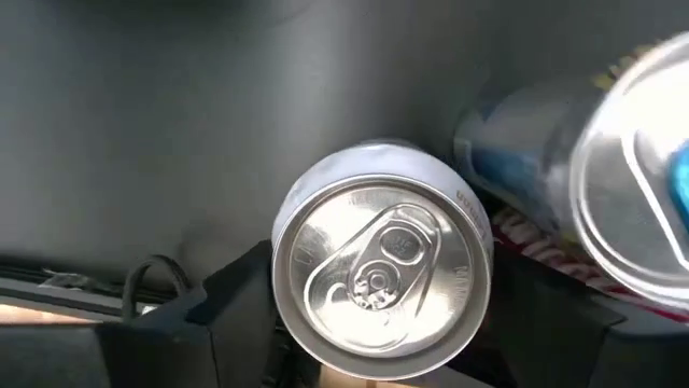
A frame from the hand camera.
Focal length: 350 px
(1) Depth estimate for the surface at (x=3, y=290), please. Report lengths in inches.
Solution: Approximately 9.8 in
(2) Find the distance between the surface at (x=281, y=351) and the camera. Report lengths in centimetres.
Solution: Approximately 20.6 cm
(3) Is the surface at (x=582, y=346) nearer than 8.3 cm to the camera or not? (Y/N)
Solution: Y
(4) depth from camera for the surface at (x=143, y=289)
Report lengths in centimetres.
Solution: Approximately 23.9 cm
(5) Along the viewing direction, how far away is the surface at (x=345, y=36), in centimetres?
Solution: Approximately 19.2 cm
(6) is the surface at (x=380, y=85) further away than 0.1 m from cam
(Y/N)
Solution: Y
